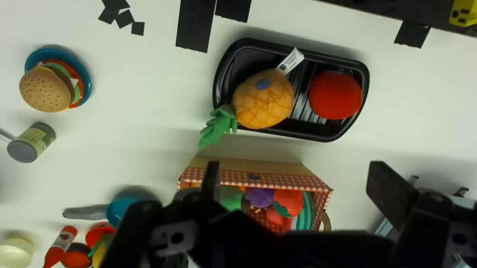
Q1. Before I do anything, I need to know how wide the red round plush is. No need to be exact.
A1. The red round plush has a width of 80 millimeters.

Q2. Let me know the depth of the black tray. No need to be exact.
A2. From where the picture was taken, the black tray is about 501 millimeters away.

Q3. Estimate the camera's range to the can. No need to be exact.
A3. The estimated depth of the can from the camera is 449 millimeters.

Q4. I want to know how far the toy burger is from the camera. No need to be exact.
A4. The range from the camera to the toy burger is 391 millimeters.

